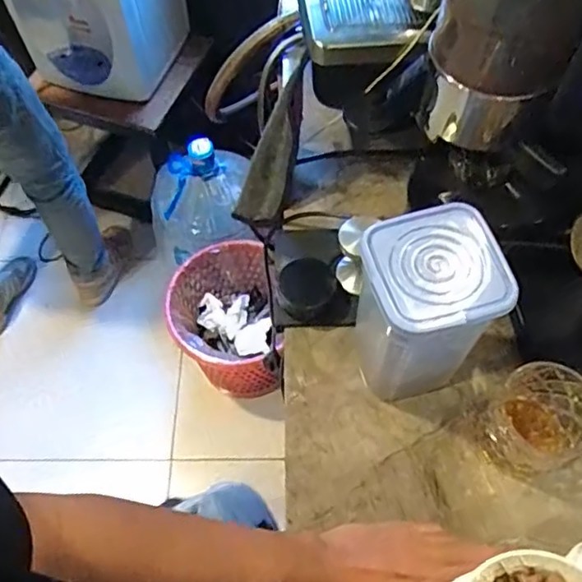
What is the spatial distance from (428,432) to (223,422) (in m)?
1.081

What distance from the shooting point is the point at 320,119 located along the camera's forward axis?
70.5 cm

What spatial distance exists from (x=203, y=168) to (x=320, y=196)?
706 millimetres

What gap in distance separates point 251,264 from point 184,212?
210 millimetres

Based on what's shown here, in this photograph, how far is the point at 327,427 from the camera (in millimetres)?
598

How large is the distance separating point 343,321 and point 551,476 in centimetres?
25.6

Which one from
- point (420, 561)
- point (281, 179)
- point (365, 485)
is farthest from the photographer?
point (281, 179)

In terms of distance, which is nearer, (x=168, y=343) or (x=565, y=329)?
(x=565, y=329)

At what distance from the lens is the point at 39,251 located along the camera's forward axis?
5.738 ft

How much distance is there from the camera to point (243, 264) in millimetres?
1484

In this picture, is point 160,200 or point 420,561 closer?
point 420,561

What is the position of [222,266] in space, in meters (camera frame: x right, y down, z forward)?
(-0.171, -0.060, 1.470)

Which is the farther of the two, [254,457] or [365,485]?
[254,457]

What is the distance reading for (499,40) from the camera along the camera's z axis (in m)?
0.488

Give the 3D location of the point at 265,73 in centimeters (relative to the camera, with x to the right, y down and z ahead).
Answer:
(-3.8, -32.5, 88.2)

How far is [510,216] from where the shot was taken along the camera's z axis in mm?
603

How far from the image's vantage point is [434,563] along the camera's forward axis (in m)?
0.482

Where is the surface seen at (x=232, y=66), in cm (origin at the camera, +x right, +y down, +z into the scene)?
(-9.4, -35.9, 94.5)

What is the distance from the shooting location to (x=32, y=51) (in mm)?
1377

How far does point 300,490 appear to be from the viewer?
0.555m

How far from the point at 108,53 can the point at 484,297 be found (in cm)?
126.9

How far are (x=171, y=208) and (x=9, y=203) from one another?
0.715 meters

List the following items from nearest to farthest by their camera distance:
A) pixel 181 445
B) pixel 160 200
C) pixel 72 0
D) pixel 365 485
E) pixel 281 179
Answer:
pixel 365 485, pixel 281 179, pixel 72 0, pixel 160 200, pixel 181 445
